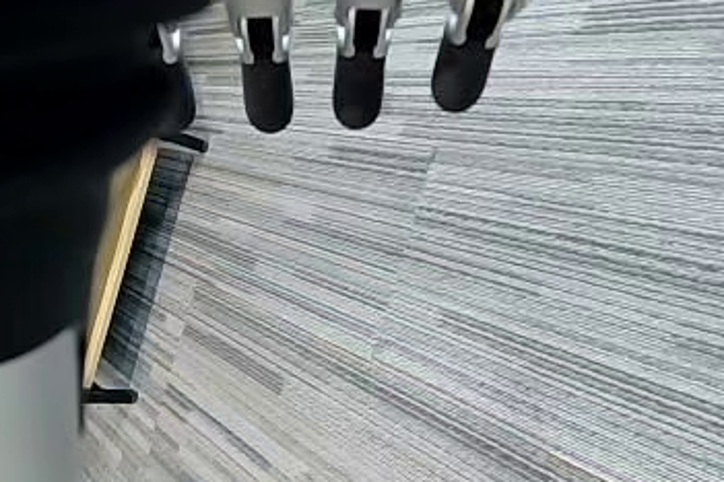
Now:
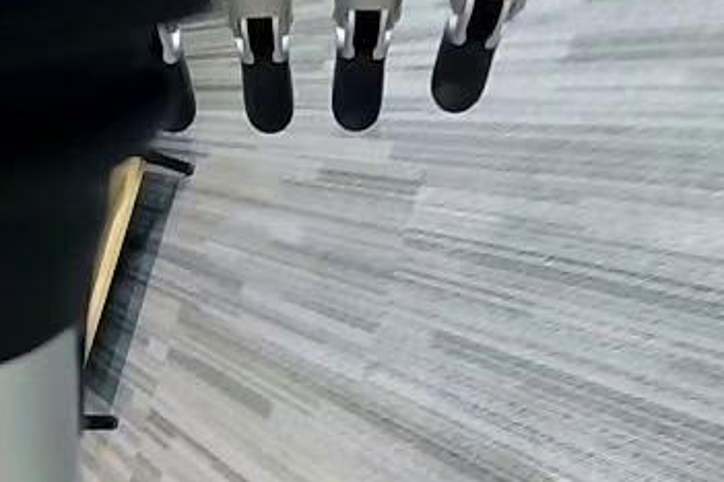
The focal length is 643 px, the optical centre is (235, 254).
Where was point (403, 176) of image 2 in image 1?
[414, 153]
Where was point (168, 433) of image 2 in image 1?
[184, 407]
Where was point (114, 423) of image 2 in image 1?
[133, 397]
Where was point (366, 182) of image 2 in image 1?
[376, 159]
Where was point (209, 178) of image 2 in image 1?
[222, 155]
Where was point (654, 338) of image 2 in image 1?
[660, 319]
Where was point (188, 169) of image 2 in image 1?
[202, 147]
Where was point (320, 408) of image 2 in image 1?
[330, 384]
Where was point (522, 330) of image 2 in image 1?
[529, 309]
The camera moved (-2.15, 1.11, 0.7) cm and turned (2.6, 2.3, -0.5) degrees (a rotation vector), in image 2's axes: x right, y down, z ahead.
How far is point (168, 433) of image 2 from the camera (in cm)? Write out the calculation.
In image 1: (184, 407)
Lens distortion: small
Without the rotation = (184, 407) rotated by (-2.6, -2.3, 0.5) degrees = (156, 438)
Shift in x = 156 - 168 = -12 px
Pixels from centre = 156 - 235 = -79 px
Depth = (focal length * move right - pixels from centre * move ahead) / shift = (643 * (-2.15) - (-79) * 0.7) / (-12) = (-1382.45 - (-55.3)) / (-12) = -1327.15 / (-12) = 110.6 cm
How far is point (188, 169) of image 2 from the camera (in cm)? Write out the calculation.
In image 1: (202, 147)
Lens distortion: small
Without the rotation = (202, 147) rotated by (-2.6, -2.3, 0.5) degrees = (177, 176)
Shift in x = 177 - 188 = -11 px
Pixels from centre = 177 - 235 = -58 px
Depth = (focal length * move right - pixels from centre * move ahead) / shift = (643 * (-2.15) - (-58) * 0.7) / (-11) = (-1382.45 - (-40.6)) / (-11) = -1341.85 / (-11) = 122.0 cm
